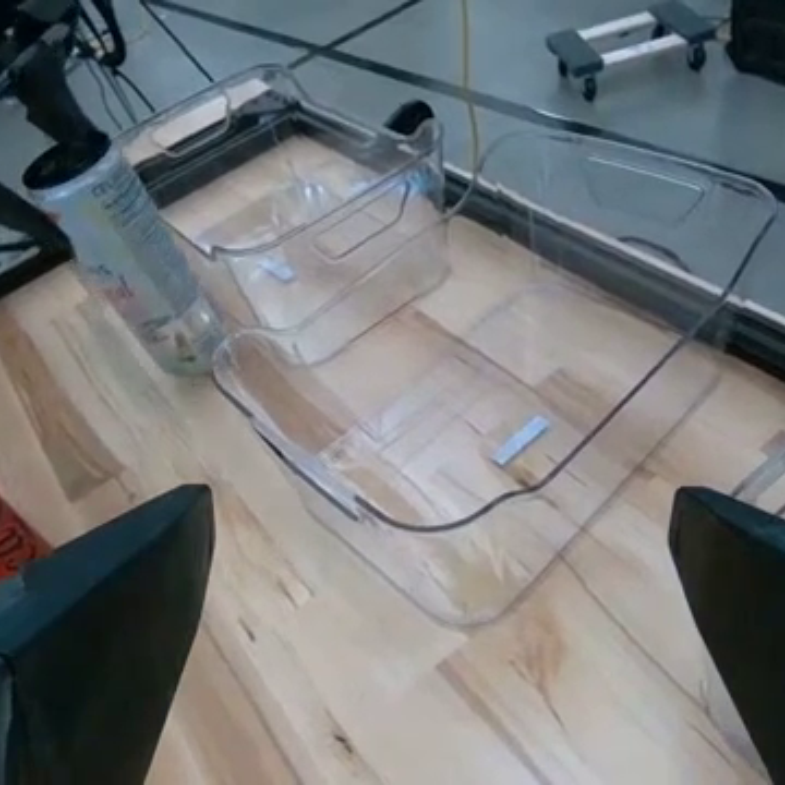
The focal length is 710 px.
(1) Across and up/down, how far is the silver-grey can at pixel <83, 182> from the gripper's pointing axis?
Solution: The gripper should go 17.6 centimeters left and 3.0 centimeters up.
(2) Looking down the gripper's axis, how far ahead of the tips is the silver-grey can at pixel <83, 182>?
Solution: 31.3 centimeters along the approach axis.
